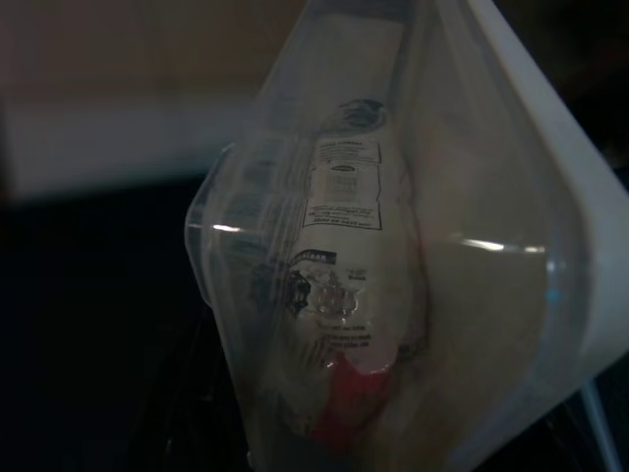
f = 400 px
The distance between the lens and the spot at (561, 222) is 0.100 metres.
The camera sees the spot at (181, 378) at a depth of 0.068 metres.
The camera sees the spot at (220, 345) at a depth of 0.072 metres.
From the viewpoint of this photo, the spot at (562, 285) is 0.093 metres away.
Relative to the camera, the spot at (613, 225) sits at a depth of 0.092 metres.
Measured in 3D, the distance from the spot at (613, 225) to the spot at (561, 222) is 0.011 metres.
